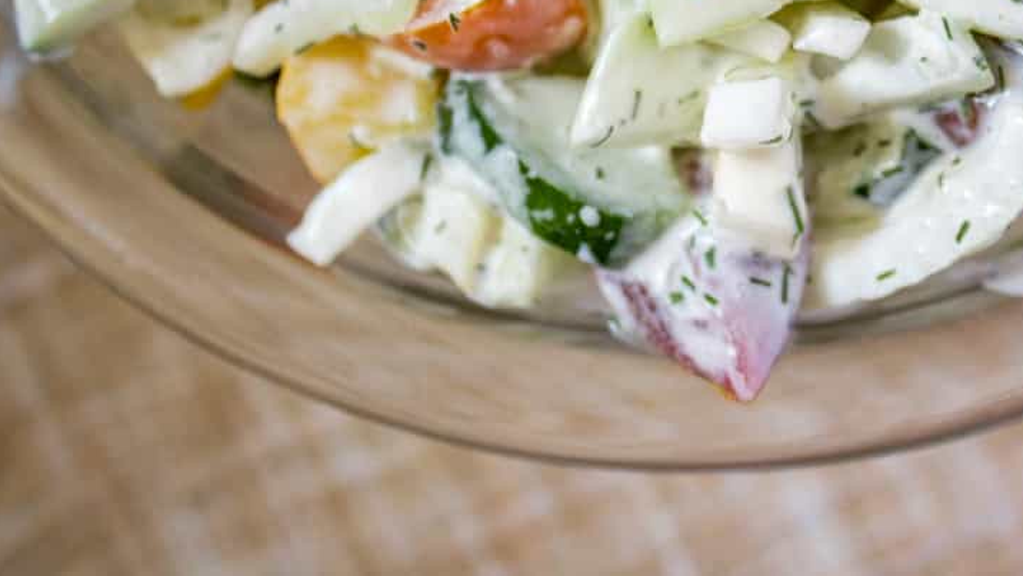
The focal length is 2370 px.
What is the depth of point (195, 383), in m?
0.299
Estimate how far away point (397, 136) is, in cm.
23.4
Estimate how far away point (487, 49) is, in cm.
22.1
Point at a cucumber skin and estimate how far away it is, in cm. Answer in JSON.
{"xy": [540, 186], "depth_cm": 22.3}
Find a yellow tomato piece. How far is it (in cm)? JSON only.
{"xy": [352, 100], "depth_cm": 23.3}
